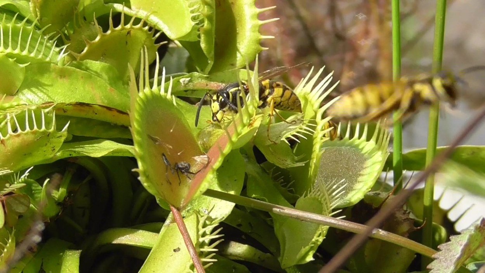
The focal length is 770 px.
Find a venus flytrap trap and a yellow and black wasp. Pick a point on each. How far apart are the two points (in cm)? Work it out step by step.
Venus flytrap trap: pixel (118, 38), depth ≈ 11.6 cm
Yellow and black wasp: pixel (265, 98), depth ≈ 11.8 cm
Difference across the image ≈ 2.4 cm
Depth difference = 11.8 - 11.6 = 0.2 cm
Distance = sqrt(difference across the image^2 + depth difference^2) = sqrt(2.4^2 + 0.2^2) = 2.4 cm
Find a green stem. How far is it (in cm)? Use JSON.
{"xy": [322, 220], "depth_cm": 9.2}
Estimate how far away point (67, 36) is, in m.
0.122
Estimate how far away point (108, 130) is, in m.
0.112
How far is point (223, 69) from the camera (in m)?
0.125
